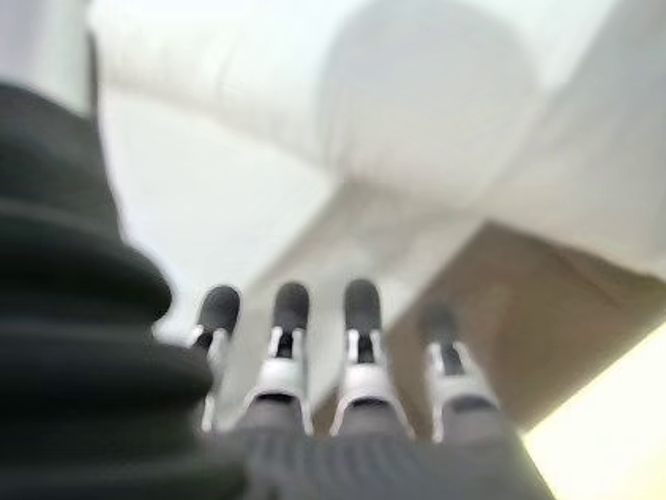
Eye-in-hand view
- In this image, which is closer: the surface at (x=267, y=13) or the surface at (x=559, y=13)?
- the surface at (x=559, y=13)
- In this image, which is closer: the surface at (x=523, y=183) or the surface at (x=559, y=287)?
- the surface at (x=523, y=183)
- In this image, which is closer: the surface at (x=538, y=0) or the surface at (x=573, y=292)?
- the surface at (x=538, y=0)
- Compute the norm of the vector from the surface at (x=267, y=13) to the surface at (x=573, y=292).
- approximately 34.5 centimeters
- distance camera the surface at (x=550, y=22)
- approximately 28.7 centimeters
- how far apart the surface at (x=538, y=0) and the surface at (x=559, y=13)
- approximately 1.4 centimeters
